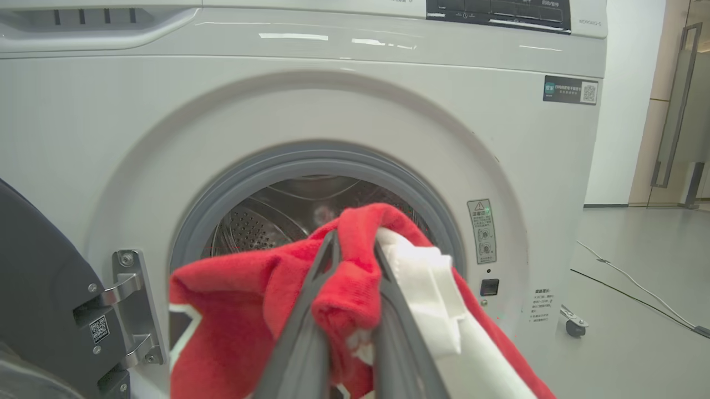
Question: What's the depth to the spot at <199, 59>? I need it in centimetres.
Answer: About 21.0 centimetres

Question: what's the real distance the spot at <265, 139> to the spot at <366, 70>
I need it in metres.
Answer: About 0.108 metres

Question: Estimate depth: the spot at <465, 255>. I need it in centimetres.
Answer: About 30.2 centimetres

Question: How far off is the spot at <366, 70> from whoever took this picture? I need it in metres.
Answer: About 0.227 metres

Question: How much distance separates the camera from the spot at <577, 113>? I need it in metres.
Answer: About 0.258 metres

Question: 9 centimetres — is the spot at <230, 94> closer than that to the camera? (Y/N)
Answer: N

